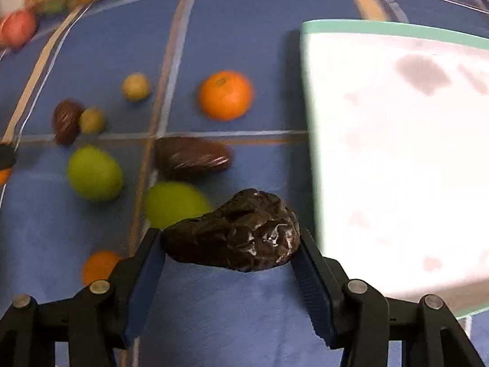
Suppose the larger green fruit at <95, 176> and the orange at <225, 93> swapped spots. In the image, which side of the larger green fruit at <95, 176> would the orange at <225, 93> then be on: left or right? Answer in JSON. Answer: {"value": "left"}
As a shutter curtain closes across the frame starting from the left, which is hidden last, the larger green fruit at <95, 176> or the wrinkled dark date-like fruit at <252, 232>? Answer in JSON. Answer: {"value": "the wrinkled dark date-like fruit"}
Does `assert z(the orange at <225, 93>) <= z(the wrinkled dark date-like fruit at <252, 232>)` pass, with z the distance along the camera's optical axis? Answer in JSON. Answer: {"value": "no"}
